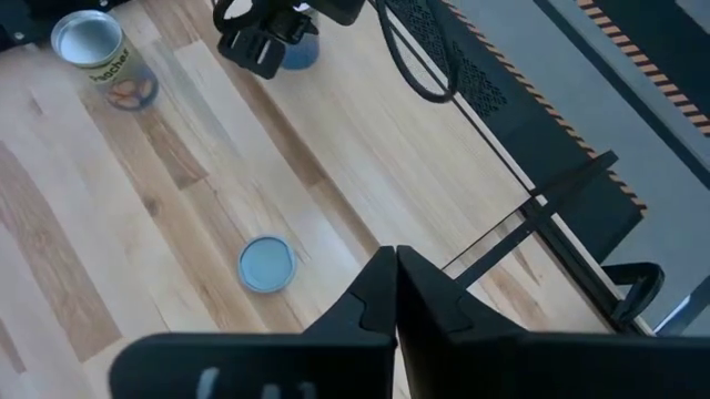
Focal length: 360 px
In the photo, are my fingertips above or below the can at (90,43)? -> Below
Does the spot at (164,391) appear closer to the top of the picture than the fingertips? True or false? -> False
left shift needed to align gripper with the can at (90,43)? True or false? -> True
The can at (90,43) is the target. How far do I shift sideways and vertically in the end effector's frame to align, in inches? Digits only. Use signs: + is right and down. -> -11.9, -3.3
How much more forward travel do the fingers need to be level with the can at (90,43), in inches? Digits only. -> 12.6
